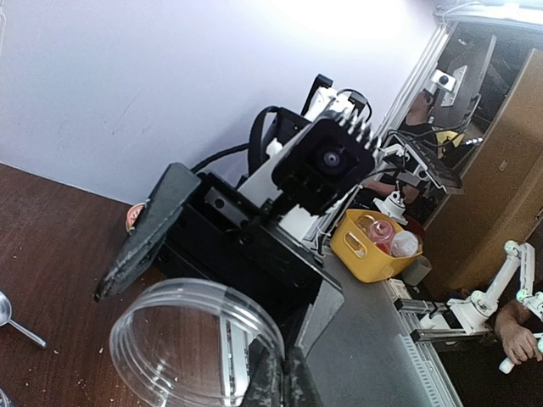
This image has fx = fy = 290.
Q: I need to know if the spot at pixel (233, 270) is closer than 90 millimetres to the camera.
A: No
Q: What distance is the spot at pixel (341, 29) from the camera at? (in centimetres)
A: 54.2 centimetres
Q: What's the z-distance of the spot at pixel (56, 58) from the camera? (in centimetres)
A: 44.1 centimetres
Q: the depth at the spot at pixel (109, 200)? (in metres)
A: 0.579 metres
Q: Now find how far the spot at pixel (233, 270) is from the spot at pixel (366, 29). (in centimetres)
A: 63.8 centimetres
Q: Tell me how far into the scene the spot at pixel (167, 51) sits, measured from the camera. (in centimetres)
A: 50.6 centimetres
